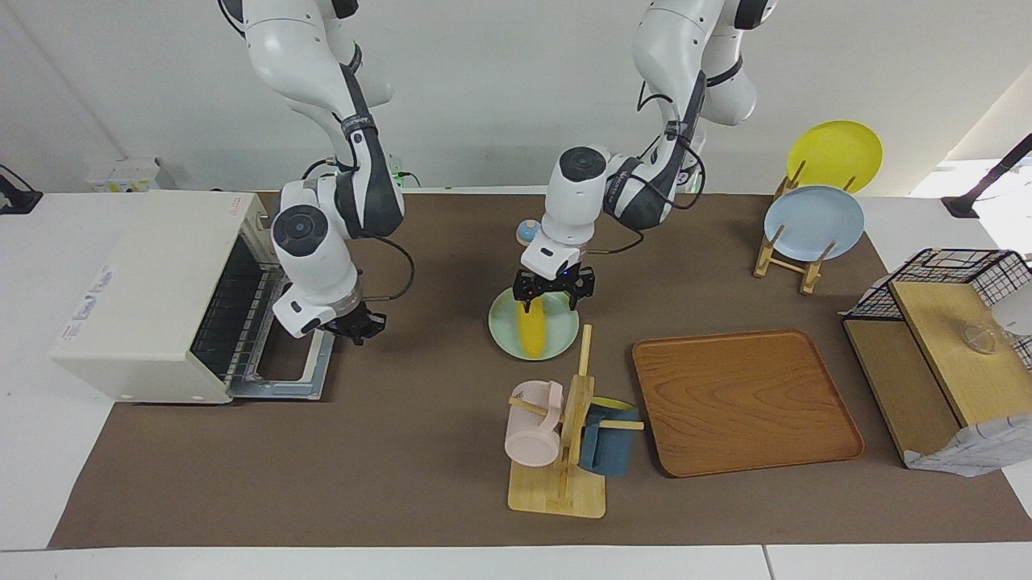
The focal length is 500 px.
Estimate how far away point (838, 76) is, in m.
1.696
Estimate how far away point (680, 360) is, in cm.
97.2
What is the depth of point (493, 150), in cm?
190.3
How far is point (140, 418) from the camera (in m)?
0.890
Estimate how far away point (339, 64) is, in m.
0.717
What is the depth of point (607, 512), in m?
0.810
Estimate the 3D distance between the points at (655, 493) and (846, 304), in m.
0.612
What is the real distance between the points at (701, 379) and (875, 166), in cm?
63.5
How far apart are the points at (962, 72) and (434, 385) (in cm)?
206.8
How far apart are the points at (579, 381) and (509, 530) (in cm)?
35.6
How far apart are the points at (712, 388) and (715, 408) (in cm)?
3.9
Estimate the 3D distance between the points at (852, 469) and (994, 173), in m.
0.879
